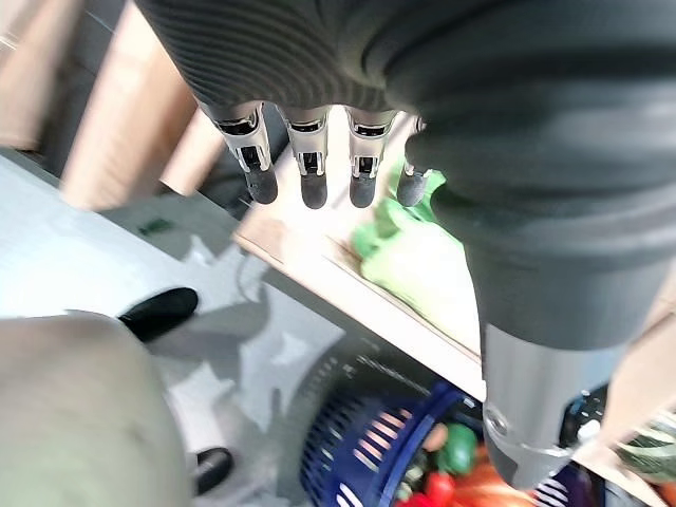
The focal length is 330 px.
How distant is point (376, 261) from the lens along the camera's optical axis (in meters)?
0.309

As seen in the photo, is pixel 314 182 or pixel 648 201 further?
pixel 314 182

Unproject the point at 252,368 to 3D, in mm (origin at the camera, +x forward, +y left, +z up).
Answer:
(704, 196, -202)

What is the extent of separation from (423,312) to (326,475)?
0.406 meters

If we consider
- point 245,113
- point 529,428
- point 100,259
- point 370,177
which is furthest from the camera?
point 100,259

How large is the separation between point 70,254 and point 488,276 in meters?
0.733

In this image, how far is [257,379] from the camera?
0.707 m

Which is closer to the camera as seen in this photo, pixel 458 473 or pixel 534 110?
pixel 534 110

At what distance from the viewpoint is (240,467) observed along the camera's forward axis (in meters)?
0.688

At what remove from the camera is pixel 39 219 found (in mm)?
571

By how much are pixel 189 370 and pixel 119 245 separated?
0.884 feet

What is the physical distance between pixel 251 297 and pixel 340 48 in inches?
26.74

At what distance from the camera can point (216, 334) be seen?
0.673m

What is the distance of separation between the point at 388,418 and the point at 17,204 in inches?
27.86

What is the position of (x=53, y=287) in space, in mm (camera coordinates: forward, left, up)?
(573, 505, -25)

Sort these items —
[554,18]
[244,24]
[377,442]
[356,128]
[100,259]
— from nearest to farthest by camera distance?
[554,18]
[244,24]
[356,128]
[377,442]
[100,259]

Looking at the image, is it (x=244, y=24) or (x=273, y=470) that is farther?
(x=273, y=470)

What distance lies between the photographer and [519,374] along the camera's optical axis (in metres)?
0.078

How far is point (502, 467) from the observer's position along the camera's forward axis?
110 millimetres

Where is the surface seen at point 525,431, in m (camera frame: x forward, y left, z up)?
(0.091, -0.049, -0.043)

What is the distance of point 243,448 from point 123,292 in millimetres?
393

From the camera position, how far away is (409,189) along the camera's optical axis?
0.168 meters

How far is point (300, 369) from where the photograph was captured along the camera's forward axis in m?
0.738
